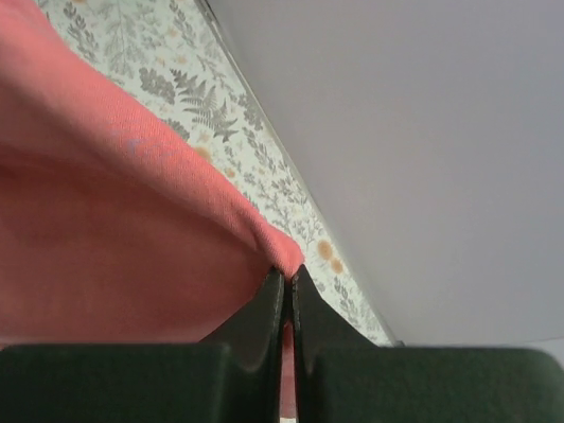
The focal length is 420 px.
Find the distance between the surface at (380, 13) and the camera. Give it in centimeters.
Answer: 65.0 cm.
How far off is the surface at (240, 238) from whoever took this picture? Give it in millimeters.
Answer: 142 mm.
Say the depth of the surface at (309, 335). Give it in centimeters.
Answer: 8.3 cm.
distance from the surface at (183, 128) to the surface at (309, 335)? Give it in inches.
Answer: 26.0 in.
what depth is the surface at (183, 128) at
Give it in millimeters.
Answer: 700 mm.
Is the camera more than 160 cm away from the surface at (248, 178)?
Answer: No.
